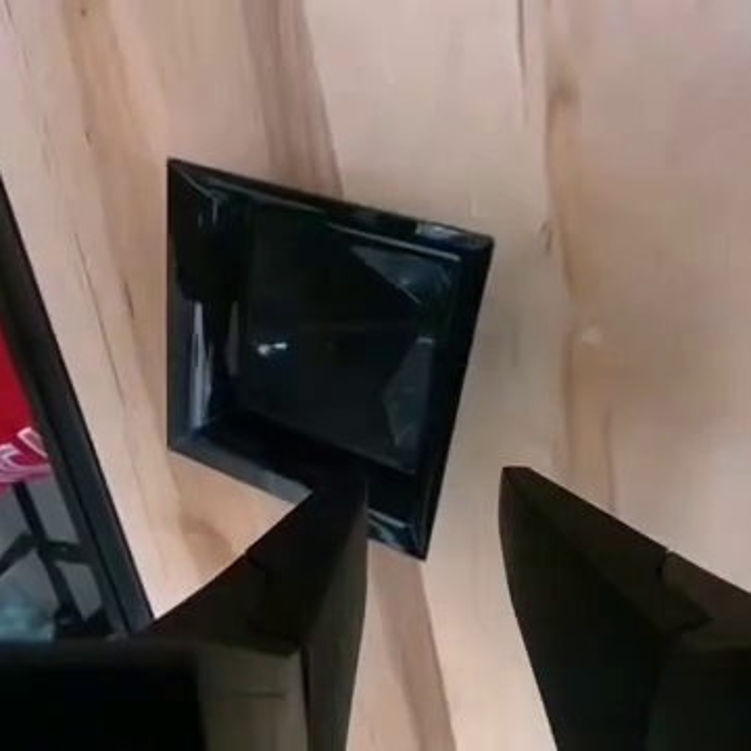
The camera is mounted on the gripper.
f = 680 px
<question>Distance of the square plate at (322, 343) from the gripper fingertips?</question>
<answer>4.0 cm</answer>
